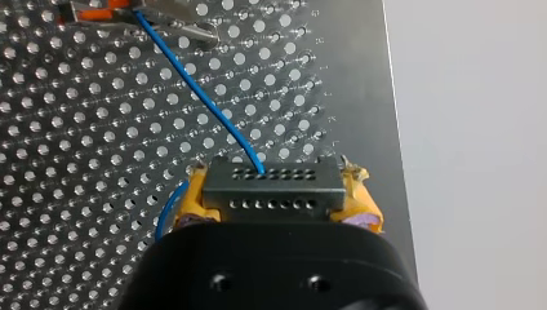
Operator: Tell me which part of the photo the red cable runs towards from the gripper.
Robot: The cable is blue, not red, and it runs up towards the top left.
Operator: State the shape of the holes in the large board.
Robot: The holes in the board are round.
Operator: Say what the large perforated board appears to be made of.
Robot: The perforated board appears to be made of metal.
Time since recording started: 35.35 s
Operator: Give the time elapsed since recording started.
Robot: 35.35 s
Operator: If I'm looking through this camera, how far away is the perforated worktop near (78, 160)? In inches, please.
Robot: Close to 13.1 inches.
